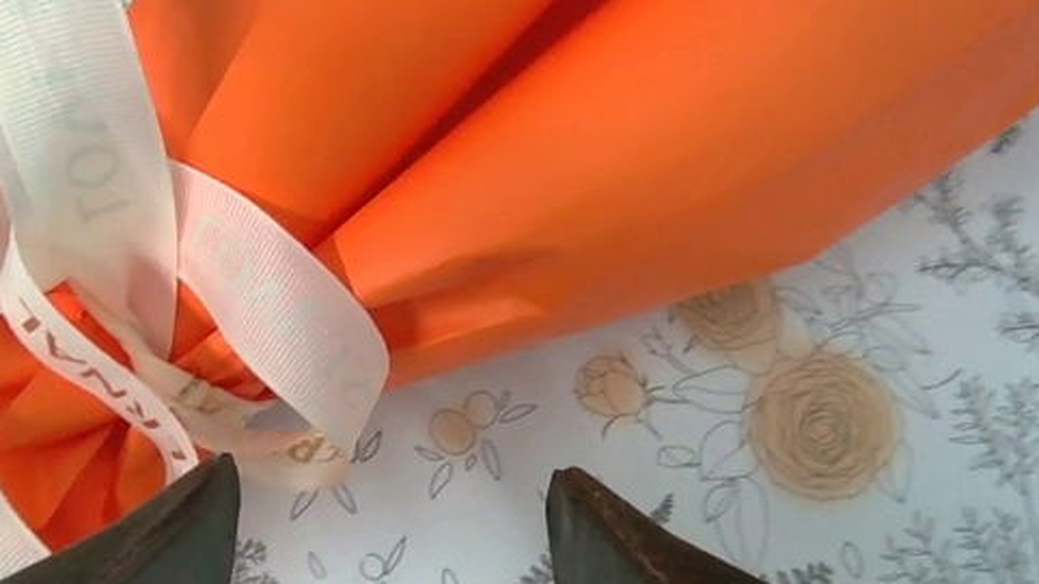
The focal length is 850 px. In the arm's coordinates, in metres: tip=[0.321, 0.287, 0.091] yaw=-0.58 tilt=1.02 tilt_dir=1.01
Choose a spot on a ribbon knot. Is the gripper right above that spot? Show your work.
Ribbon knot: at (115, 326)
Where the gripper would land: (403, 490)
Error right in the picture: about -0.052 m
Error up in the picture: about 0.029 m
Picture right, in the arm's axes = (cos(yaw), sin(yaw)) = (cos(-0.58), sin(-0.58)) = (0.836, -0.548)
Picture up, in the arm's axes = (-sin(yaw), cos(yaw)) = (0.548, 0.836)
Move = error right * picture right + error up * picture up = -0.052 * (0.836, -0.548) + 0.029 * (0.548, 0.836) = (-0.028, 0.053) m
Goal = tip + move = (0.321, 0.287) + (-0.028, 0.053) = (0.293, 0.340) m
Length of the move = sqrt((-0.028)^2 + 0.053^2) = 0.060 m
Lined up (within 0.02 m)? 0.060 >= 0.02, so no
